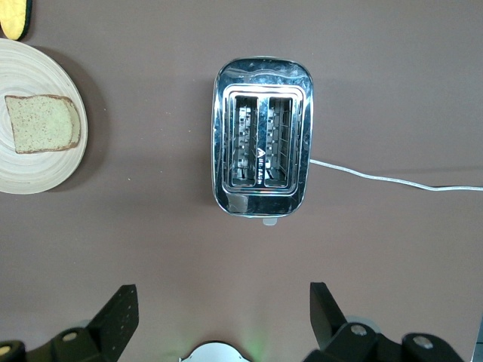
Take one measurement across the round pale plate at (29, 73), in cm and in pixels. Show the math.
Physical span: about 27.7 cm
Edge pixels: (43, 53), (43, 191)
Apparent span = 191 - 53 = 138 px
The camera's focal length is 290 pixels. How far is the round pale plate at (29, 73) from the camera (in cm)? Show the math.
Distance = focal length * physical span / apparent span = 290 * 27.7 / 138 = 58.2 cm
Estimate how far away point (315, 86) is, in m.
0.605
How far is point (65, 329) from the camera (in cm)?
72.6
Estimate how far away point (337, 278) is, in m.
0.704
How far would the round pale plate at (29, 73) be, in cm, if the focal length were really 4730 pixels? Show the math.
Distance = focal length * physical span / apparent span = 4730 * 27.7 / 138 = 949.4 cm
